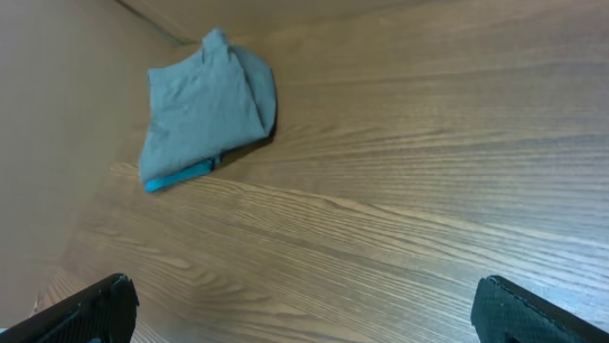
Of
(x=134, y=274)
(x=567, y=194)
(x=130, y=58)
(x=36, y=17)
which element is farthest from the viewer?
(x=130, y=58)

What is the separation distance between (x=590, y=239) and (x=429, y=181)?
0.17 meters

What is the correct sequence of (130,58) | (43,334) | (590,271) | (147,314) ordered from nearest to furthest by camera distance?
1. (43,334)
2. (590,271)
3. (147,314)
4. (130,58)

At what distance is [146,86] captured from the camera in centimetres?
102.0

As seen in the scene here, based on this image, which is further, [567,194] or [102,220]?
[102,220]

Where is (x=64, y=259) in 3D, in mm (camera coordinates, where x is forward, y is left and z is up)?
(886, 586, -214)

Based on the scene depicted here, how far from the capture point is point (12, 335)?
0.205ft

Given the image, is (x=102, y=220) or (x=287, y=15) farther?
(x=102, y=220)

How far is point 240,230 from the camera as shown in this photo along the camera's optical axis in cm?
61.5

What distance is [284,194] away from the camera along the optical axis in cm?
59.6

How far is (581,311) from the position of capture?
340mm

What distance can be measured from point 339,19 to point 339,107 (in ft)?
0.71

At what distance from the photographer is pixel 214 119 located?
66.2 cm

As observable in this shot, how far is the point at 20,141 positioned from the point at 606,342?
1.02 m

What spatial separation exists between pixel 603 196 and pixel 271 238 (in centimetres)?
41.9

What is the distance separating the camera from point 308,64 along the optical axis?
70.6cm

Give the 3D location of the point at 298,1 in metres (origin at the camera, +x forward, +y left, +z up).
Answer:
(0.718, 0.012, 0.341)

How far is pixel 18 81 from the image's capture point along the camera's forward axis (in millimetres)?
796

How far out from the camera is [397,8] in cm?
63.7

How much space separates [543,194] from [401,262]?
6.91 inches

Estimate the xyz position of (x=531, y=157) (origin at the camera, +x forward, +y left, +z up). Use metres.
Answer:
(0.418, -0.264, 0.016)

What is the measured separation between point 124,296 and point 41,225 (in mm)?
962

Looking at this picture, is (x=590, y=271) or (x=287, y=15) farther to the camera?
(x=287, y=15)
